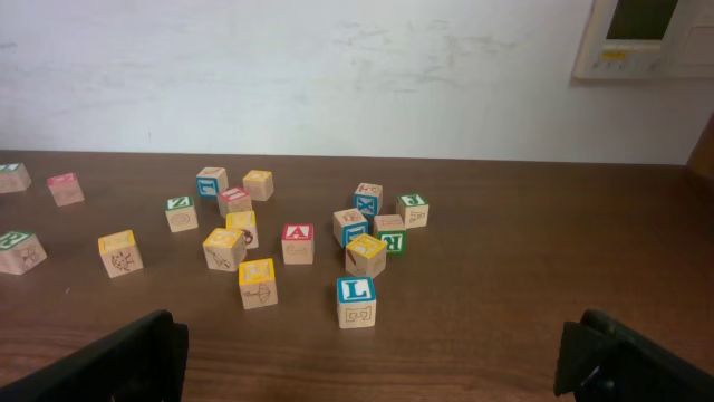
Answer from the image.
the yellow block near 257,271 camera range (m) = 0.322
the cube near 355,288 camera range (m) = 0.304
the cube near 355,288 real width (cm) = 3.0
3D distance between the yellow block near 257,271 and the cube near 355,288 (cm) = 9.0
